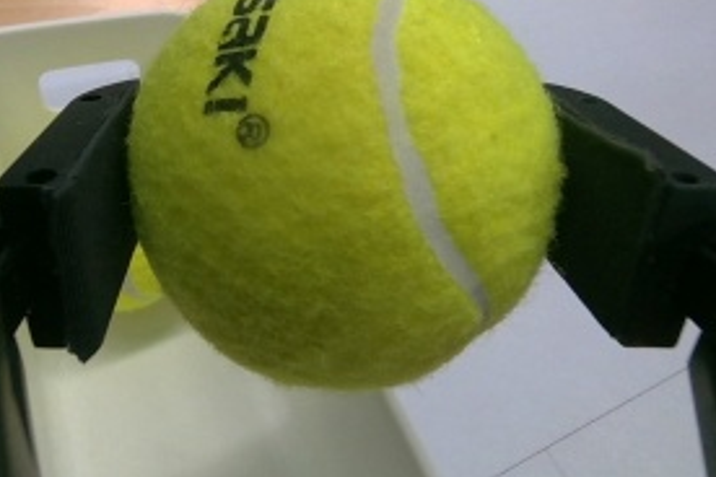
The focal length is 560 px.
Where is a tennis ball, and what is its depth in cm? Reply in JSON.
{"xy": [346, 174], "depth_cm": 7.1}
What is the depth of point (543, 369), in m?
0.25
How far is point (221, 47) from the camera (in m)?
0.08
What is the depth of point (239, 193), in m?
0.07
